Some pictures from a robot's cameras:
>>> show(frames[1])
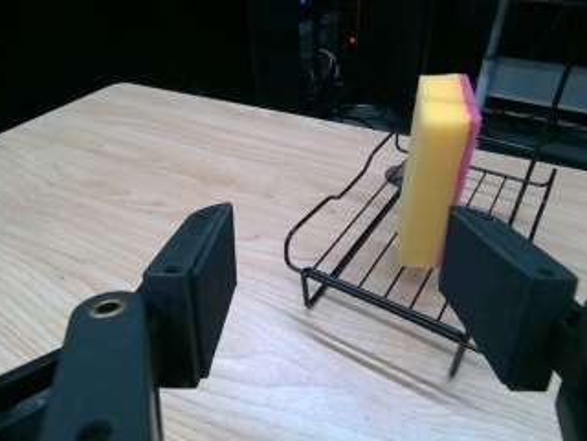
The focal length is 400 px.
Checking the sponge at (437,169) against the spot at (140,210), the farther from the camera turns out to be the spot at (140,210).
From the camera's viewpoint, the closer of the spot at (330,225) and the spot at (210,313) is the spot at (210,313).
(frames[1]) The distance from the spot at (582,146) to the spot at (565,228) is 66 inches.
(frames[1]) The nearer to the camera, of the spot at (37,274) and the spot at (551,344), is the spot at (551,344).
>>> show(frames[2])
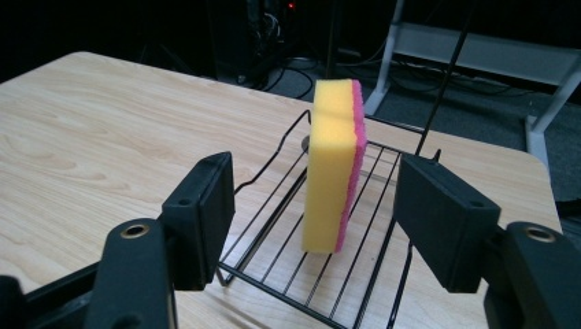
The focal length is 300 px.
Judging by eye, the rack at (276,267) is 10 inches from the camera.
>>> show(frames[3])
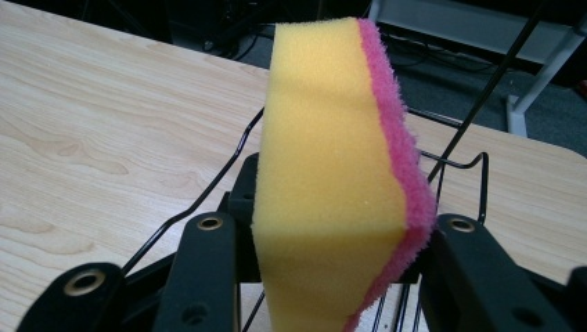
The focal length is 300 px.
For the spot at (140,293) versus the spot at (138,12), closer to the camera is the spot at (140,293).
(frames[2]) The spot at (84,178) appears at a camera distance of 13 inches.
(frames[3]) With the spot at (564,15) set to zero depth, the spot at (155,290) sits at -42 inches.
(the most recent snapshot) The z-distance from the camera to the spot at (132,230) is 8 inches.
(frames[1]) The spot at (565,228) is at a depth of 13 inches.
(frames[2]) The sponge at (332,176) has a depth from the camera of 7 inches.
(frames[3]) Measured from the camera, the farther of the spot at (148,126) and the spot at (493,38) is the spot at (493,38).
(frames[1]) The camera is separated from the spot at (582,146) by 65 inches.
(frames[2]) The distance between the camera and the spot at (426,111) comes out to 61 inches.
